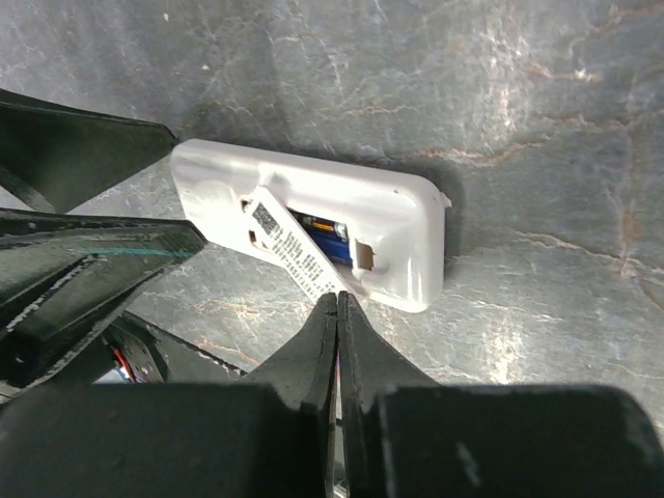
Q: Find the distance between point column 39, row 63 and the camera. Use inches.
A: 10.9in.
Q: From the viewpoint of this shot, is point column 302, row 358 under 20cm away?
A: Yes.
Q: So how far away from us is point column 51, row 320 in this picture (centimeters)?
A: 16.1cm.
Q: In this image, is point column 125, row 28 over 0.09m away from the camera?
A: Yes.
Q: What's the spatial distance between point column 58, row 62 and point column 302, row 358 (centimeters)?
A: 26.4cm.
